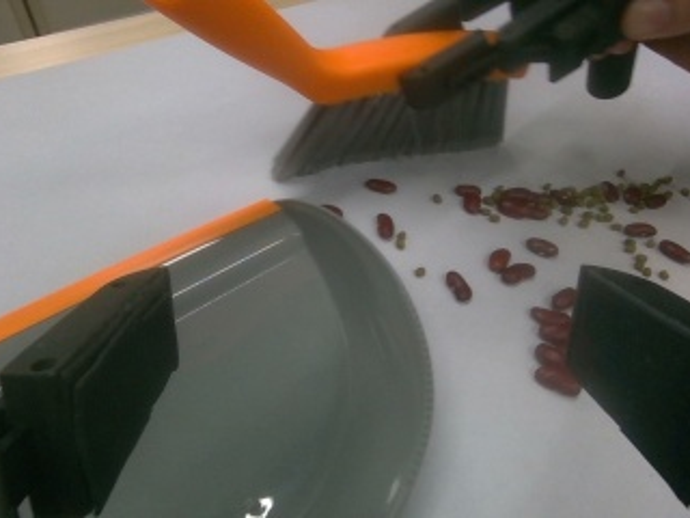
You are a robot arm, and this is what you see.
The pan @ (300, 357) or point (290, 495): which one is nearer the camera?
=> Point (290, 495).
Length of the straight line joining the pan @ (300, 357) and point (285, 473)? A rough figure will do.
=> Roughly 4 centimetres.
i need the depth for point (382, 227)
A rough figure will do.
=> Roughly 23 centimetres.
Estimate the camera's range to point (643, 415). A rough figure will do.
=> Roughly 8 centimetres.
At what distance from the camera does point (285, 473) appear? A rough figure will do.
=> Roughly 15 centimetres.
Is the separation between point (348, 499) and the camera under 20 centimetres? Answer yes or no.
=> Yes.
